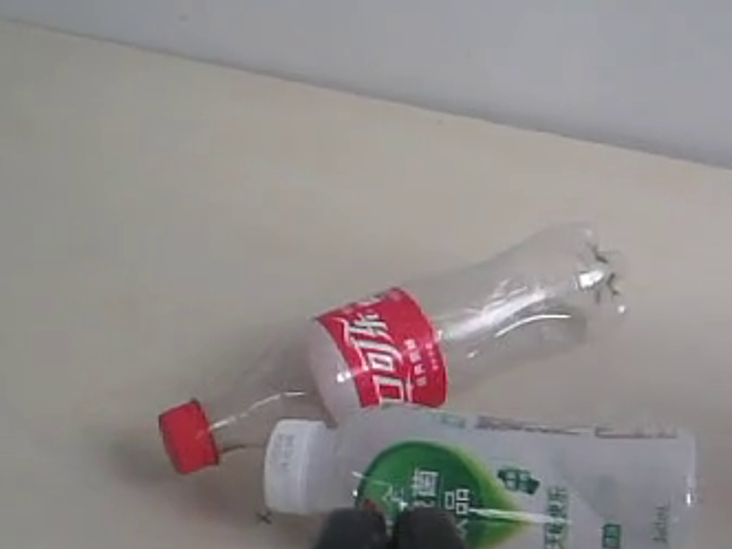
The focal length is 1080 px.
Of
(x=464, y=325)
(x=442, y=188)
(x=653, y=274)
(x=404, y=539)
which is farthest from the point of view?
(x=442, y=188)

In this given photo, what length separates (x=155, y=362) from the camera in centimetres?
58.4

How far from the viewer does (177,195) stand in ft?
2.359

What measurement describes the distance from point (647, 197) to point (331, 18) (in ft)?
0.895

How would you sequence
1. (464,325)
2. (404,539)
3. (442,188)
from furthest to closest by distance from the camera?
1. (442,188)
2. (464,325)
3. (404,539)

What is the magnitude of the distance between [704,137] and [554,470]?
0.358 m

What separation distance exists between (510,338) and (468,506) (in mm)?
122

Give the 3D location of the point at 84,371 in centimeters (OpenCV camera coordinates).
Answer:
(-15.0, 5.2, 58.4)

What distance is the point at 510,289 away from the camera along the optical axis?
531 mm

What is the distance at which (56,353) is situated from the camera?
0.597m

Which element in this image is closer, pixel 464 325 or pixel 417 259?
pixel 464 325

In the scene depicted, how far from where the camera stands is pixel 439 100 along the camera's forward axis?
793 mm

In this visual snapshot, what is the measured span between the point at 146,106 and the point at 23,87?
0.374 ft

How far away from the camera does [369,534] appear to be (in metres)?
0.107

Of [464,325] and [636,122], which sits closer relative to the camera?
[464,325]

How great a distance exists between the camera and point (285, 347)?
526 mm

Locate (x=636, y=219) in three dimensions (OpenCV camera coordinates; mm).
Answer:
(164, -33, 657)

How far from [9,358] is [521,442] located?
0.304 meters

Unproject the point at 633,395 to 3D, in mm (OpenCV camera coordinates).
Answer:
(133, 60, 537)

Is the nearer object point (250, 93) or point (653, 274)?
point (653, 274)

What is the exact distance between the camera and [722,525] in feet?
1.539

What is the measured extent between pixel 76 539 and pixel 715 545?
28.0cm

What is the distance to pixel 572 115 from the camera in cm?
74.5
